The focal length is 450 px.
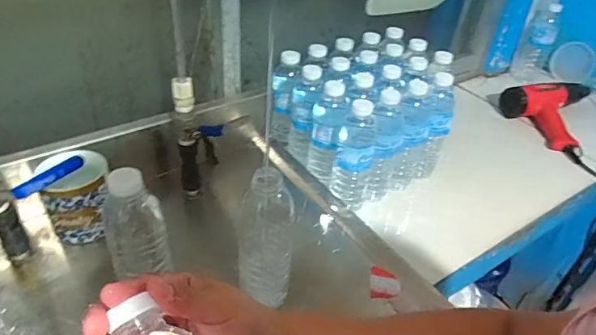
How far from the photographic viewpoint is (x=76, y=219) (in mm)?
596

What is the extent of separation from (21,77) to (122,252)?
1.166 feet

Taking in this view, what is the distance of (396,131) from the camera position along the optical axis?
0.73m

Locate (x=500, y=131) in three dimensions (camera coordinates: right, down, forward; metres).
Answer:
(0.479, -0.086, 1.055)

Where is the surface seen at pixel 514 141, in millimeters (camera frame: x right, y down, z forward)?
(513, -61, 1057)

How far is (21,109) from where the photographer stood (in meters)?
0.67

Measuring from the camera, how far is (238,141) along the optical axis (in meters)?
0.81

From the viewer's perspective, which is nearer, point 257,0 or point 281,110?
point 257,0

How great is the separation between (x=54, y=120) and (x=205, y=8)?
0.29 metres

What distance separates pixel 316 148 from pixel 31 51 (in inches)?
17.39

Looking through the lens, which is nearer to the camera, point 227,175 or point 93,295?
point 93,295

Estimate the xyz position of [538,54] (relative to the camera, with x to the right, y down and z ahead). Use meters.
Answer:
(0.621, -0.291, 1.151)

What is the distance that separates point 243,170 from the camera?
80.8 centimetres

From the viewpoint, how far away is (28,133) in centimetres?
68.0

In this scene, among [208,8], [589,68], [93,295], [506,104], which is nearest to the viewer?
[93,295]

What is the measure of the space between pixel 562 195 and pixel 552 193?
24 millimetres

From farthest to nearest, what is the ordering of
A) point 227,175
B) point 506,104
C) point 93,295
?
point 506,104, point 227,175, point 93,295

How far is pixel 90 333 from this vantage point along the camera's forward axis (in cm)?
25.3

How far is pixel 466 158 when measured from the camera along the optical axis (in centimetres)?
110.4

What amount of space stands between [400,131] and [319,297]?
307 mm

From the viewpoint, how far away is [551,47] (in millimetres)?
1133

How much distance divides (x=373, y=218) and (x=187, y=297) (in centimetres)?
84.7

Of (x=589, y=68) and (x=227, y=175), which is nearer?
(x=227, y=175)
